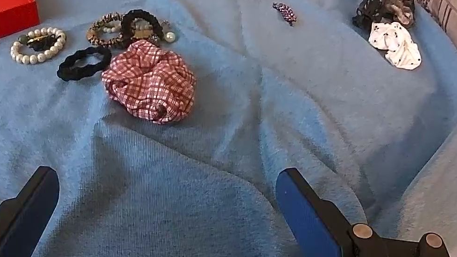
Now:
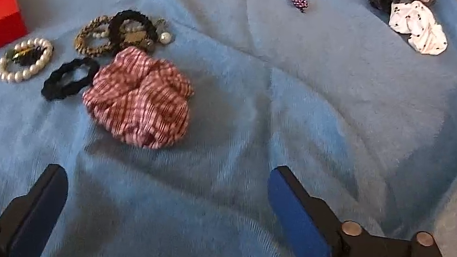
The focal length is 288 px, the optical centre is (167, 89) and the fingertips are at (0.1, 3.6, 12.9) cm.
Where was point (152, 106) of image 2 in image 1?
[164, 86]
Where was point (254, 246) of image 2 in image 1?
[249, 206]
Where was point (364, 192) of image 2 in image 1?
[342, 174]
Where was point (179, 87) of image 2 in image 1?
[185, 75]
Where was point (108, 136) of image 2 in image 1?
[123, 111]
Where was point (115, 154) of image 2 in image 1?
[128, 126]
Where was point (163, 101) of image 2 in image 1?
[173, 84]
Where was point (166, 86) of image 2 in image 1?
[175, 72]
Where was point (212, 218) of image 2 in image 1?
[213, 181]
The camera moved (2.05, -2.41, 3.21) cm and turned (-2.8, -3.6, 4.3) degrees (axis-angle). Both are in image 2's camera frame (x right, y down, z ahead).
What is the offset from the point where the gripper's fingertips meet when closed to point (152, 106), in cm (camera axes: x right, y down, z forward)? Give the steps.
Same point in image 1: (164, 86)
Lens distortion: small
With the camera's turn undone = (164, 86) rotated by (2.8, 3.6, -4.3) degrees = (181, 71)
Disparity in y = 71 - 106 = -35 px
Pixels from centre = 71 - 89 = -18 px
Depth = (focal length × move down - pixels from centre × move ahead) / disparity = (288 × (-2.41) - (-18) × 3.21) / (-35) = (-694.08 - (-57.78)) / (-35) = -636.3 / (-35) = 18.2 cm
Right of the camera = (x - centre x) × depth / focal length = (152 - 167) × 18.2 / 288 = -0.9 cm
Down from the camera = (y - centre y) × depth / focal length = (106 - 89) × 18.2 / 288 = 1.1 cm
From the fingertips = (right, down, depth) - fingertips = (-0.9, 1.1, 18.2) - (0.1, 3.6, 12.9) = (-1.0, -2.5, 5.3) cm
Would the fingertips close on that exact spot? no
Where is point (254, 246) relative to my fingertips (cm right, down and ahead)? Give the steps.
Same point in image 1: (249, 206)
Lens distortion: too large to triangulate
Depth ≈ 13.5 cm
Right of the camera ≈ 4.8 cm
Down from the camera ≈ 8.6 cm
From the fingertips = (right, down, depth) - fingertips = (4.8, 8.6, 13.5) - (0.1, 3.6, 12.9) = (4.7, 5.0, 0.6) cm
Would the fingertips close on that exact spot? no
